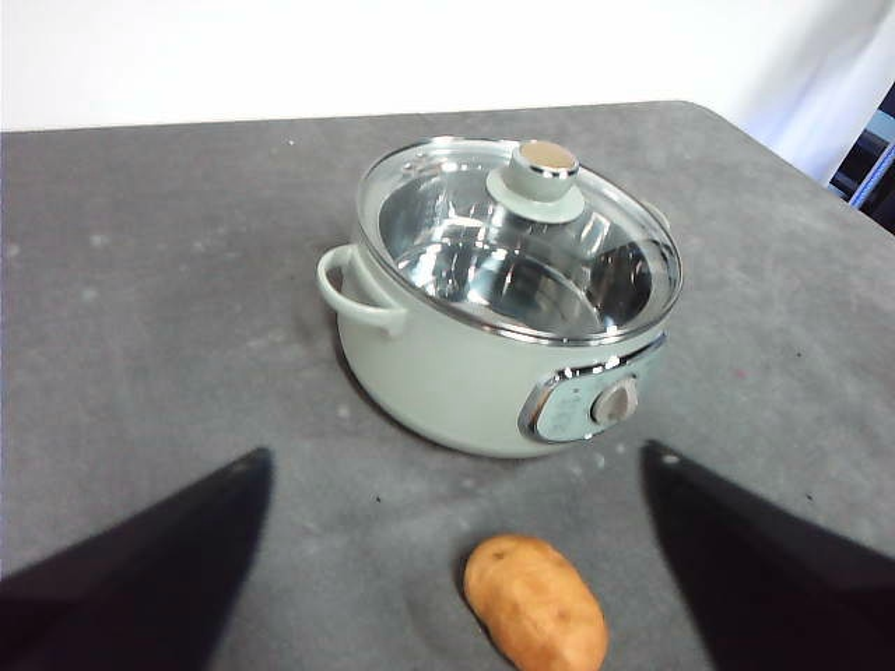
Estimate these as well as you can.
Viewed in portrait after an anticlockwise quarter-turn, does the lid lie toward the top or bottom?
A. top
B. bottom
A.
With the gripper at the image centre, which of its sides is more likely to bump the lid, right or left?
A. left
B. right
B.
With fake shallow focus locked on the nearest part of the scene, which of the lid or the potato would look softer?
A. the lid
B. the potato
A.
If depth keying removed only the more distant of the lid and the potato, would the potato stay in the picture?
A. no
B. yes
B.
